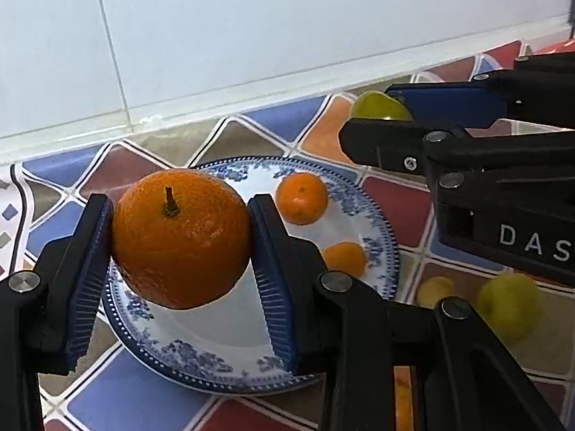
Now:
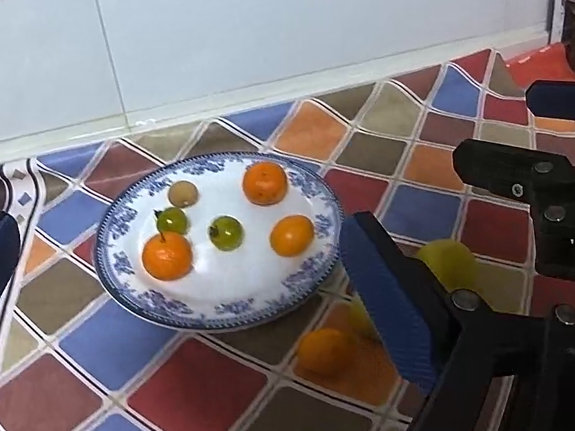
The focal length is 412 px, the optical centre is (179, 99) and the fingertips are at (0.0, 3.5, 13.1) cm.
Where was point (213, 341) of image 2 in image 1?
[261, 404]
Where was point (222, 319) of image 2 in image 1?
[269, 378]
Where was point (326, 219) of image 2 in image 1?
[375, 244]
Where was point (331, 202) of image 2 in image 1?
[378, 221]
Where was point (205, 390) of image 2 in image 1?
out of view
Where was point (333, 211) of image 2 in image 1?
[382, 233]
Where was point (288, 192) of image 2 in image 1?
[327, 208]
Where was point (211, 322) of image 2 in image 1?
[256, 382]
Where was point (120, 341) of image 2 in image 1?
[143, 406]
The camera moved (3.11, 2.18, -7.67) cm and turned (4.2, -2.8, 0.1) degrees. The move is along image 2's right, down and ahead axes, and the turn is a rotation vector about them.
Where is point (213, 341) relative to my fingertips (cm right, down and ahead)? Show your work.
In image 1: (261, 404)
Lens distortion: too large to triangulate
Depth by eye ≈ 25.3 cm
Right of the camera ≈ 2.4 cm
Down from the camera ≈ 17.0 cm
Offset = (right, down, depth) − fingertips = (2.4, 17.0, 25.3) − (0.0, 3.5, 13.1) = (2.4, 13.5, 12.2) cm
Would closing now pinch that exact spot? no
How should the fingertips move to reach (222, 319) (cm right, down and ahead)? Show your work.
In image 1: (269, 378)
Lens distortion: too large to triangulate
Depth by eye ≈ 25.6 cm
Right of the camera ≈ 3.0 cm
Down from the camera ≈ 15.3 cm
Offset = (right, down, depth) − fingertips = (3.0, 15.3, 25.6) − (0.0, 3.5, 13.1) = (3.0, 11.8, 12.5) cm
Would closing now pinch that exact spot? no
